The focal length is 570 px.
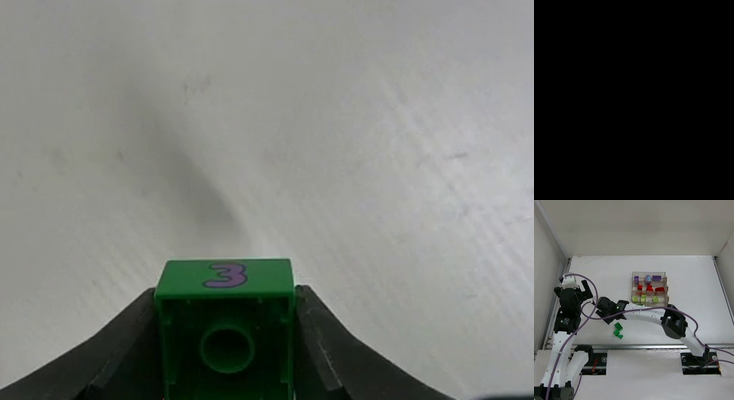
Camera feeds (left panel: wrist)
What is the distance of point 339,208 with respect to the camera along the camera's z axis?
0.18 meters

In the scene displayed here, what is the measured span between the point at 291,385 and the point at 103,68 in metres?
0.11

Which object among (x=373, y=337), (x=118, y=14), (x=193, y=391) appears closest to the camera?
(x=193, y=391)

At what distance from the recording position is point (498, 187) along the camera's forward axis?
182 millimetres

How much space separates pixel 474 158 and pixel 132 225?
0.11m

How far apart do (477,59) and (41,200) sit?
14.1 cm

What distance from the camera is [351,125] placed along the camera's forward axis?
0.578 feet

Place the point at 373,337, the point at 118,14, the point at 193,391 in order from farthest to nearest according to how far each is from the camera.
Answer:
the point at 373,337, the point at 118,14, the point at 193,391

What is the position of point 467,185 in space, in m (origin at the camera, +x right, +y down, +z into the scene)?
(0.063, -0.005, 0.181)

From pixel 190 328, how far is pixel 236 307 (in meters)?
0.01

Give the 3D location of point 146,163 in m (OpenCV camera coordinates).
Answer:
(-0.038, -0.011, 0.177)

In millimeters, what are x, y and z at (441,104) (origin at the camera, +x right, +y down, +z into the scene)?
(53, -29, 175)

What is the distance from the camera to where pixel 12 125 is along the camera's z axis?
0.17 m

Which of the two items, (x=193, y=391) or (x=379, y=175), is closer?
(x=193, y=391)

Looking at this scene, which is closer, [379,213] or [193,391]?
[193,391]

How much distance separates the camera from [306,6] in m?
0.17

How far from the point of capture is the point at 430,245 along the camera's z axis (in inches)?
7.31

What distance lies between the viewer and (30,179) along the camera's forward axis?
17.7 centimetres

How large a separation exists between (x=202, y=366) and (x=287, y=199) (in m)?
0.07

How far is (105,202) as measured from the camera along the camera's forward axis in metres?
0.18

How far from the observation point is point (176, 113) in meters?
0.17

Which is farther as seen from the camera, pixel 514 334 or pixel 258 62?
pixel 514 334

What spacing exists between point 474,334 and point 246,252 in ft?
0.27
